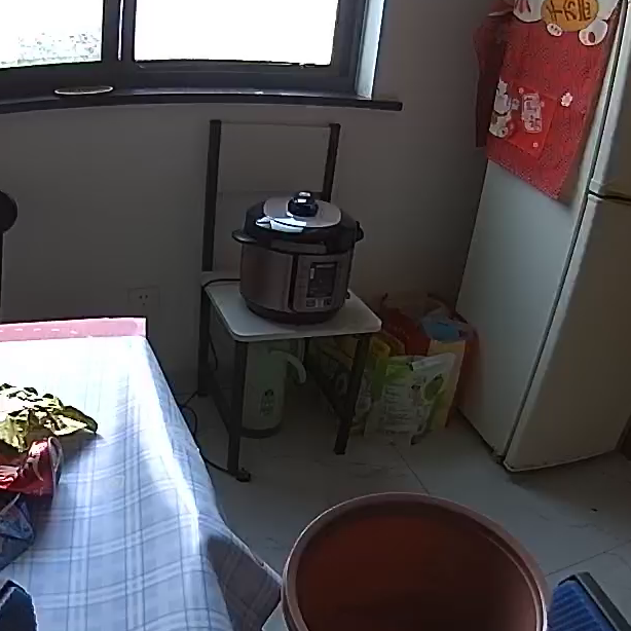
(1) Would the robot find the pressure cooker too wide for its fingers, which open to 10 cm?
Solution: Yep
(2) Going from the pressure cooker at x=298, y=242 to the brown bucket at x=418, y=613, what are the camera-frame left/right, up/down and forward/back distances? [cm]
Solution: right by 12.8, down by 60.8, back by 70.7
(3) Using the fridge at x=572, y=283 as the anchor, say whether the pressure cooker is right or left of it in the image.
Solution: left
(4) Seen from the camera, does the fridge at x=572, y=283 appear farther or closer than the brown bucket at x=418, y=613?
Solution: farther
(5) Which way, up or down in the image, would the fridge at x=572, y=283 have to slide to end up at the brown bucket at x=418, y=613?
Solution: down
